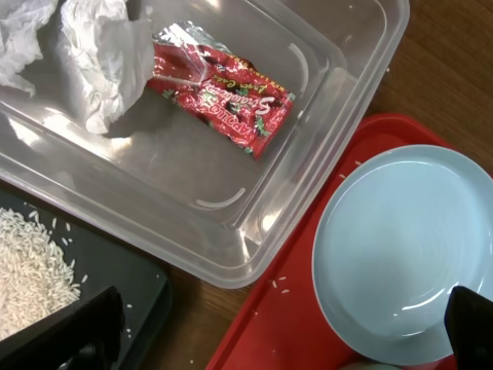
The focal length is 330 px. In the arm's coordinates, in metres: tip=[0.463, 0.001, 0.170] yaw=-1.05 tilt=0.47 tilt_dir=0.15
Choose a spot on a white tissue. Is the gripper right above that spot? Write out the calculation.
White tissue: at (109, 52)
Spot straight below the gripper: (256, 247)
Offset right in the image ≈ -0.092 m
Offset up in the image ≈ 0.117 m
Image right, in the arm's axes = (cos(yaw), sin(yaw)) = (cos(-1.05), sin(-1.05)) = (0.498, -0.867)
Image up, in the arm's axes = (-sin(yaw), cos(yaw)) = (0.867, 0.498)
Move = offset right * image right + offset up * image up = -0.092 * (0.498, -0.867) + 0.117 * (0.867, 0.498) = (0.056, 0.138) m
Target = tip + move = (0.463, 0.001) + (0.056, 0.138) = (0.519, 0.139) m
Distance to move = sqrt(0.056^2 + 0.138^2) = 0.149 m
Lined up (within 0.02 m)? 0.149 >= 0.02, so no
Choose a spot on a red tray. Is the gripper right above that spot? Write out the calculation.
Red tray: at (280, 337)
Spot straight below the gripper: (256, 247)
Offset right in the image ≈ 0.031 m
Offset up in the image ≈ -0.097 m
Image right, in the arm's axes = (cos(yaw), sin(yaw)) = (cos(-1.05), sin(-1.05)) = (0.498, -0.867)
Image up, in the arm's axes = (-sin(yaw), cos(yaw)) = (0.867, 0.498)
Move = offset right * image right + offset up * image up = 0.031 * (0.498, -0.867) + (-0.097) * (0.867, 0.498) = (-0.069, -0.075) m
Target = tip + move = (0.463, 0.001) + (-0.069, -0.075) = (0.394, -0.074) m
Distance to move = sqrt((-0.069)^2 + (-0.075)^2) = 0.102 m
Lined up (within 0.02 m)? 0.102 >= 0.02, so no
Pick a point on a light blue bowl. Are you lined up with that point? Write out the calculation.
Light blue bowl: at (415, 232)
Spot straight below the gripper: (256, 247)
Offset right in the image ≈ 0.151 m
Offset up in the image ≈ -0.010 m, ignoring height (the point only appears above the landing spot because of the viewpoint)
Image right, in the arm's axes = (cos(yaw), sin(yaw)) = (cos(-1.05), sin(-1.05)) = (0.498, -0.867)
Image up, in the arm's axes = (-sin(yaw), cos(yaw)) = (0.867, 0.498)
Move = offset right * image right + offset up * image up = 0.151 * (0.498, -0.867) + (-0.010) * (0.867, 0.498) = (0.067, -0.136) m
Target = tip + move = (0.463, 0.001) + (0.067, -0.136) = (0.530, -0.135) m
Distance to move = sqrt(0.067^2 + (-0.136)^2) = 0.152 m
Lined up (within 0.02 m)? 0.152 >= 0.02, so no
